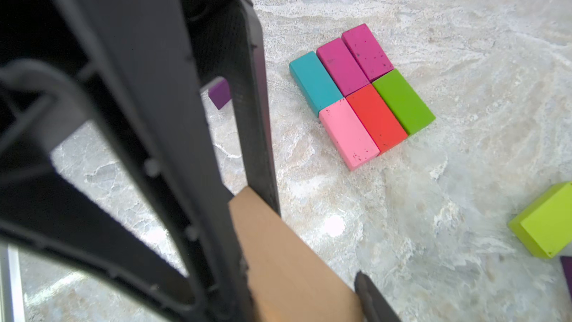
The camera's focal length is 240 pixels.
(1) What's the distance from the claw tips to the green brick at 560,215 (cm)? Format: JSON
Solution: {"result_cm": 23.1}
